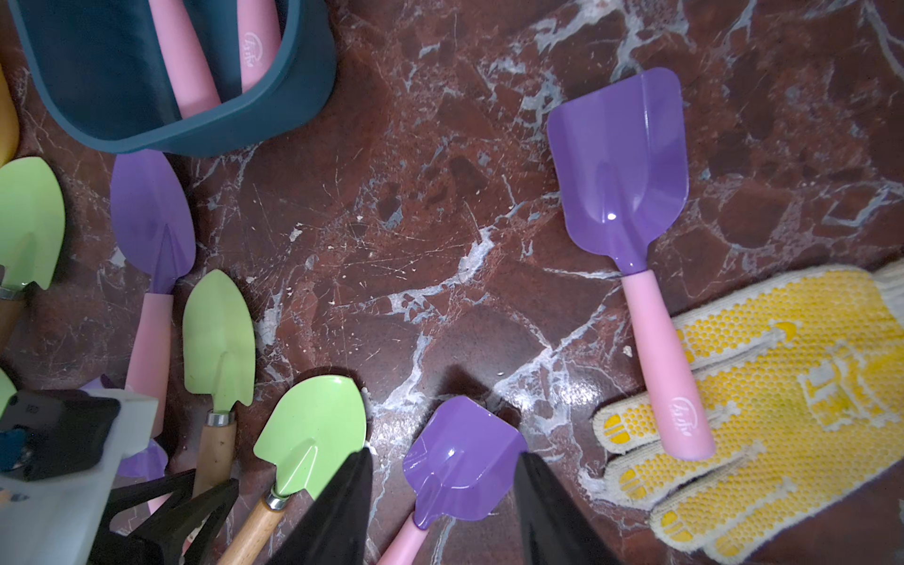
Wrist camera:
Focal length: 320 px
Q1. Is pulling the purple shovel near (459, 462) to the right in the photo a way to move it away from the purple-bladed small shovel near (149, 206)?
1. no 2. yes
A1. 2.

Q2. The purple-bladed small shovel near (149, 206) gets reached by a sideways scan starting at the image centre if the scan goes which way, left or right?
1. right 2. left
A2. 2.

